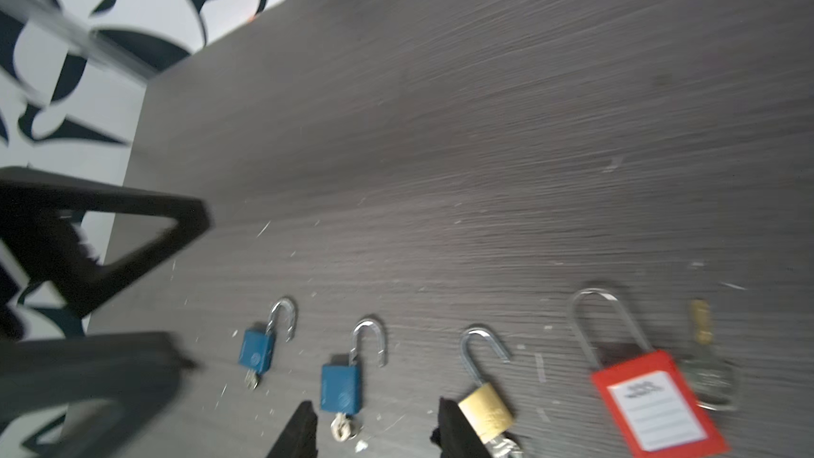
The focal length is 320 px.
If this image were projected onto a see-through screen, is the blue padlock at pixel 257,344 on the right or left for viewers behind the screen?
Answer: Right
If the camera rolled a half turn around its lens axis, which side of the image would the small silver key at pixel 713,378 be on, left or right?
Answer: Left
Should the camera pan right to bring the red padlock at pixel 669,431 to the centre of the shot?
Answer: Yes
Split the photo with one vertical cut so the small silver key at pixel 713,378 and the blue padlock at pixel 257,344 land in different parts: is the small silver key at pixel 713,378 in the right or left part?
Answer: Right
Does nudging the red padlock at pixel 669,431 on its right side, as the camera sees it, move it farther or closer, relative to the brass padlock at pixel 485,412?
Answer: Closer
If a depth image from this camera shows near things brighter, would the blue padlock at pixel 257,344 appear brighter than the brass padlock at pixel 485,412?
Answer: No
